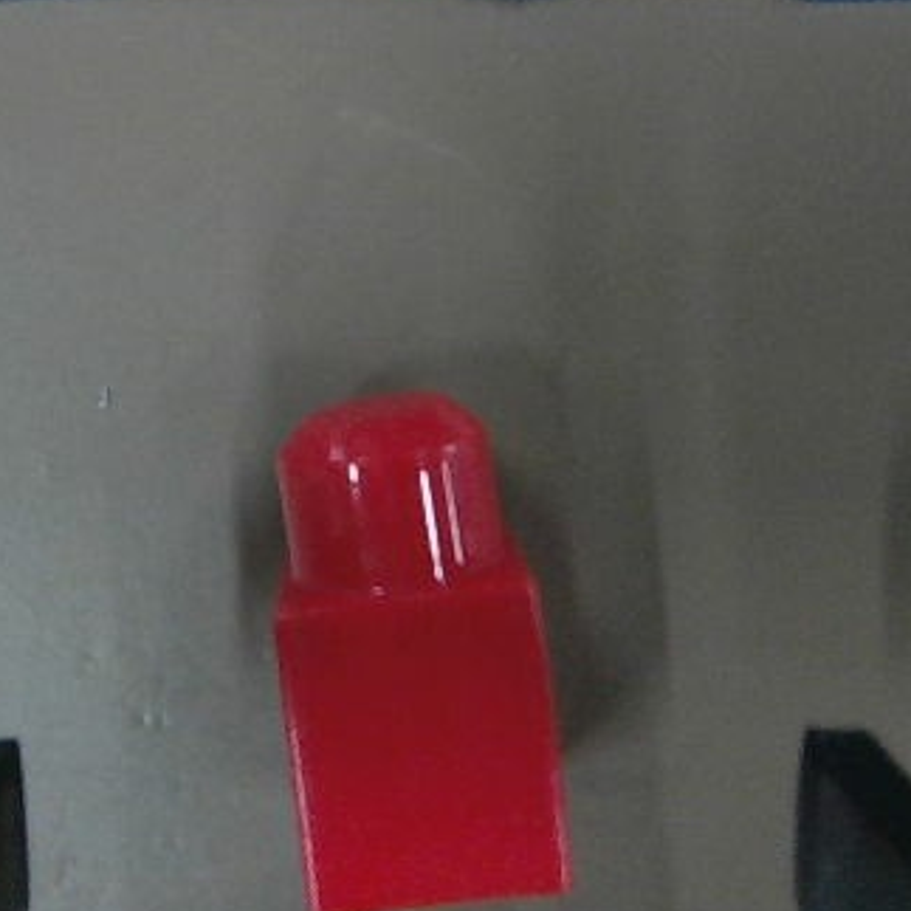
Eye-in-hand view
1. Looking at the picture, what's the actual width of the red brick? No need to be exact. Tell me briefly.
The span of the red brick from edge to edge is 3 centimetres.
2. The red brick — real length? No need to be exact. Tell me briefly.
Judging from the image, the red brick is about 6 centimetres long.
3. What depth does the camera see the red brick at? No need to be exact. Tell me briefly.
The camera is separated from the red brick by 15 centimetres.
